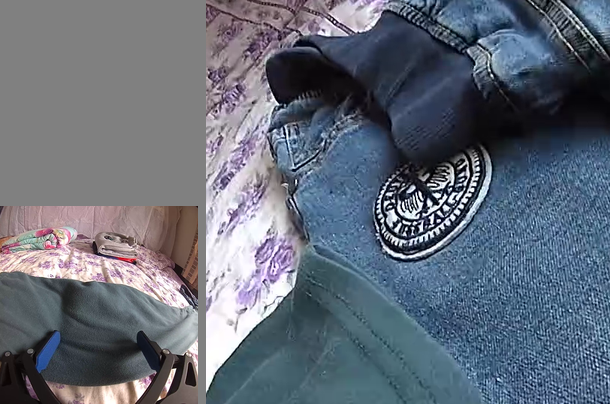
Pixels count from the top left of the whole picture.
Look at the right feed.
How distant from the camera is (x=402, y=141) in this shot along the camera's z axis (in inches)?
6.51

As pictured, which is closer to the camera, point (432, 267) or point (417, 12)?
point (432, 267)

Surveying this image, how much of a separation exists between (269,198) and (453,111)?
17.0cm

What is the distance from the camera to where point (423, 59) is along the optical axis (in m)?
0.18

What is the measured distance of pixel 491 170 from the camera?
0.15 meters

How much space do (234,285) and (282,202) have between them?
0.06 meters

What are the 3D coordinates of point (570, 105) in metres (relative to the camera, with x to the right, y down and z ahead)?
(0.053, -0.033, 0.141)

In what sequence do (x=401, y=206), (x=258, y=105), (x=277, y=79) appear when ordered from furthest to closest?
(x=258, y=105) → (x=277, y=79) → (x=401, y=206)

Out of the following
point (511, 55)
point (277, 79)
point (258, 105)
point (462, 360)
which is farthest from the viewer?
point (258, 105)

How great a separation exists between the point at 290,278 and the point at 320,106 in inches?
4.59

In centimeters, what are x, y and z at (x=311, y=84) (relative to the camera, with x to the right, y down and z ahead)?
(-5.6, -7.4, 27.8)

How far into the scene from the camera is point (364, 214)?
0.608 feet

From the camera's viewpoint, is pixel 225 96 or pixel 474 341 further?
pixel 225 96

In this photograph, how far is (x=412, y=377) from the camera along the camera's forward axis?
0.10 meters

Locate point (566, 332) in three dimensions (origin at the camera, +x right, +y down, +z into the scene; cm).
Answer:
(3.6, 2.7, 9.6)

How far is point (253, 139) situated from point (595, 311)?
34.2cm

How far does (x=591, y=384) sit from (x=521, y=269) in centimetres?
3.7

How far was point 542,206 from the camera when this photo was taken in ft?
0.41

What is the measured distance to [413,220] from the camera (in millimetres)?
156

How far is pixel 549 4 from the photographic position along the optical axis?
148 millimetres

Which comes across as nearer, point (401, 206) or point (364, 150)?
point (401, 206)

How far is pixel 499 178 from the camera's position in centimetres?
14.3
